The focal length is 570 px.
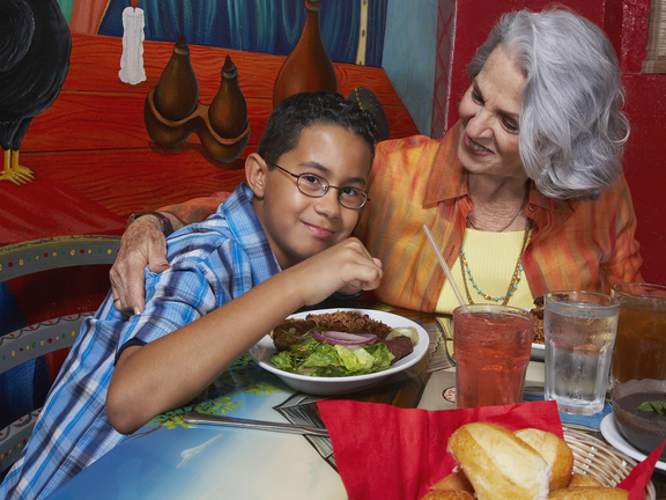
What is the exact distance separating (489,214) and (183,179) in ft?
3.79

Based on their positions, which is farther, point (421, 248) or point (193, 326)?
point (421, 248)

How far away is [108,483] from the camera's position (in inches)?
28.0

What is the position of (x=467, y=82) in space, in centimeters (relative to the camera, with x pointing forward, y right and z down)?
(316, 76, -94)

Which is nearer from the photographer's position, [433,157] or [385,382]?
[385,382]

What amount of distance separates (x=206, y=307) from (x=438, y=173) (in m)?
1.06

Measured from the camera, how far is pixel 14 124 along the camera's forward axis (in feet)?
5.47

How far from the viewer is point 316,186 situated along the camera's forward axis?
1.52m

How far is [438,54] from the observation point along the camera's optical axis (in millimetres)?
3255

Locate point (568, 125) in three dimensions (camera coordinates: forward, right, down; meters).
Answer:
(1.65, 0.69, -0.37)

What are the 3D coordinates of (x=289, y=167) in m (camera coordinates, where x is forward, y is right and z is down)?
(1.54, -0.12, -0.23)

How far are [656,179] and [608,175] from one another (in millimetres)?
1104

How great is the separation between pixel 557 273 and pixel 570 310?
3.25ft

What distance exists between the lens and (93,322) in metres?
1.41

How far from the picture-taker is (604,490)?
1.90 ft

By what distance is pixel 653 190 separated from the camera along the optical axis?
2.67 metres

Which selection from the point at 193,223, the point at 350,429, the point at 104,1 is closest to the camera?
the point at 350,429

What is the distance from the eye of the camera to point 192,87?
2139 millimetres

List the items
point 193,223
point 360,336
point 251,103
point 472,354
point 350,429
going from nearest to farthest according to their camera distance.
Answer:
point 350,429
point 472,354
point 360,336
point 193,223
point 251,103

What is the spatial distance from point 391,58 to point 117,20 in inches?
63.7

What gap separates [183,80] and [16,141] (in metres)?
0.64

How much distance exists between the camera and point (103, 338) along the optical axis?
138cm

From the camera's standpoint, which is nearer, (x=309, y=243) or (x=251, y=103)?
(x=309, y=243)
